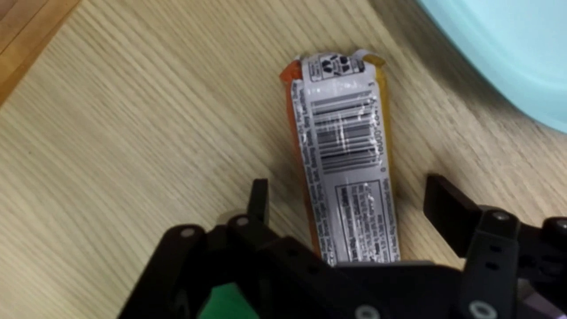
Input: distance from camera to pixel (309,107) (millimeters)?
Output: 133 mm
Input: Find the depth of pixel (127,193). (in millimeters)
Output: 184 mm
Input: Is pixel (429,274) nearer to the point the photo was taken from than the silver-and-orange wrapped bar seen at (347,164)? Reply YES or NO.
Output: YES
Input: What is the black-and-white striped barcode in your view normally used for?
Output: Scanning to identify a product
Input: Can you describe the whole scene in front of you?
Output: A wrapped bar lies on a pale surface with its printed side facing up, between the two black fingers of my gripper. Part of a light blue object with a rounded edge is in the top right corner, and a brown edge shows in the top left. Something green is partly visible behind the gripper at the bottom.
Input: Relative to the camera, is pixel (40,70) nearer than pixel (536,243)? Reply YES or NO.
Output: NO
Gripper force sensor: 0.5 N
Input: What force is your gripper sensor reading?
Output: 0.5 N
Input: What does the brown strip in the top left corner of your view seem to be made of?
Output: It seems to be made of wood.
